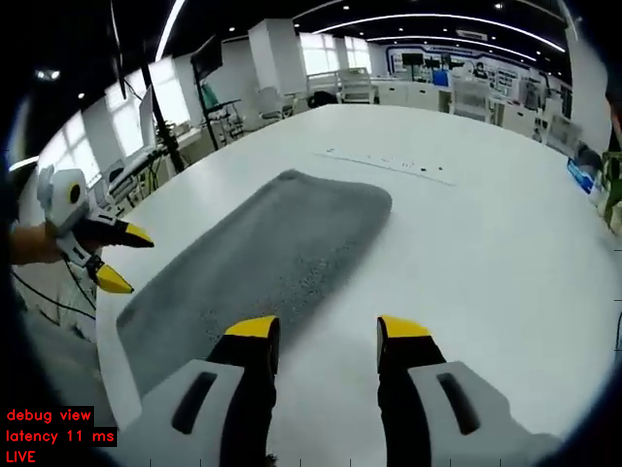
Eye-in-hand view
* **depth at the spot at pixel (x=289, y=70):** 342.7 cm
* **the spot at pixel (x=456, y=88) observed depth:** 155.7 cm
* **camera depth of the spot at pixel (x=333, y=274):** 18.0 cm
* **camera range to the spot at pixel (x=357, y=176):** 31.5 cm
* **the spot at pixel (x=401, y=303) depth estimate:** 15.4 cm
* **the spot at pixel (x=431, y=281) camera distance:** 16.1 cm
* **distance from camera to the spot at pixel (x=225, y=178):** 41.8 cm
